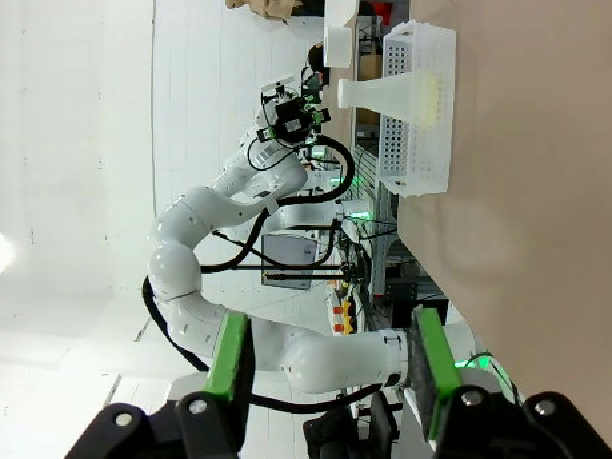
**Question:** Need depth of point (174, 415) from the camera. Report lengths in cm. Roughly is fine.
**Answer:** 11 cm.

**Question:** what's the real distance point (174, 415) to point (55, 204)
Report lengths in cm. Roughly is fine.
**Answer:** 439 cm.

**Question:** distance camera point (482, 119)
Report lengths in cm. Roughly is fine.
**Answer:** 63 cm.

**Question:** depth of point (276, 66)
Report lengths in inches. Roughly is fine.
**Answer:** 156 in.

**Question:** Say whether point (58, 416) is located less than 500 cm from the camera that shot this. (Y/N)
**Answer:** Y.

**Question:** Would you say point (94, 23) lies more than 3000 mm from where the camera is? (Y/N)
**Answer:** Y.

